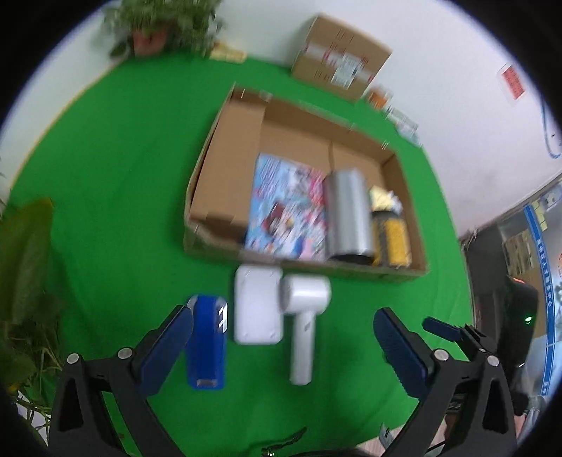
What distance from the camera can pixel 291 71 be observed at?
1.966ft

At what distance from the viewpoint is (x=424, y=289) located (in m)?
0.418

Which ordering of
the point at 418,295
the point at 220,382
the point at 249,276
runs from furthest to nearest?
the point at 418,295, the point at 249,276, the point at 220,382

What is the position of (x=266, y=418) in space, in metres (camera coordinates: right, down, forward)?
(-0.019, 0.243, 0.223)

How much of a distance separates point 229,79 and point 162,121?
0.276m

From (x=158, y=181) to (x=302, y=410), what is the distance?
1.375ft

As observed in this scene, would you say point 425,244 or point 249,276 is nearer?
point 249,276

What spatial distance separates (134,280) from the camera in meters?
0.241

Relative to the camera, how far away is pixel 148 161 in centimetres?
31.4

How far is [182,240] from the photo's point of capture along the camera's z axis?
28.7 centimetres

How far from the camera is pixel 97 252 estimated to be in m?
0.232

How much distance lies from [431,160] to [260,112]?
46.08 inches

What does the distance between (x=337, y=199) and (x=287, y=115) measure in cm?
23.8

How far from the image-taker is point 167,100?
0.388 m

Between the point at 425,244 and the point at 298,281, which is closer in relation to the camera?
the point at 298,281

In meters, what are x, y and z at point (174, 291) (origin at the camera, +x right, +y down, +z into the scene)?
(-0.140, 0.067, 0.256)

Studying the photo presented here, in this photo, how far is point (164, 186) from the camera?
0.308m

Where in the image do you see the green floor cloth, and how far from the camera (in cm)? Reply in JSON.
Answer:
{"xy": [116, 183], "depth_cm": 27.9}
